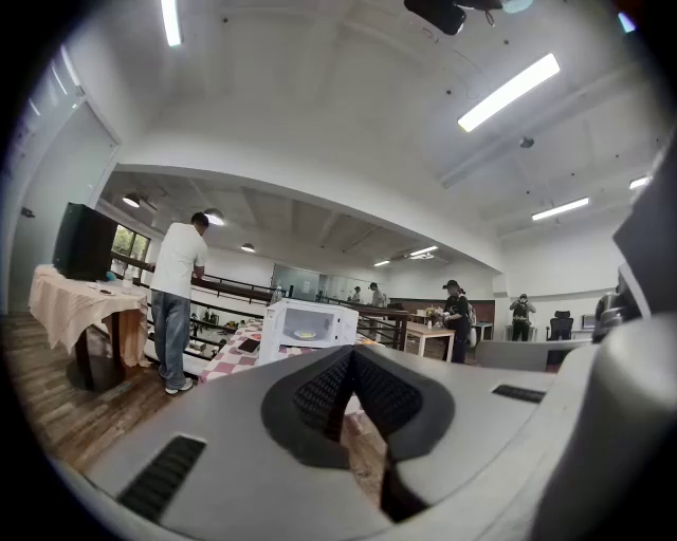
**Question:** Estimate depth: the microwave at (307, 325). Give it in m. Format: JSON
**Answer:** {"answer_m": 1.02}

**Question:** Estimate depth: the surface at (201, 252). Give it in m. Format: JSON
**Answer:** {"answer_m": 1.13}

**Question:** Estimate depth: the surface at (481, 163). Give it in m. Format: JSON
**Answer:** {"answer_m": 1.69}

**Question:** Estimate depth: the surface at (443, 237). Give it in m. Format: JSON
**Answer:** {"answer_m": 2.38}

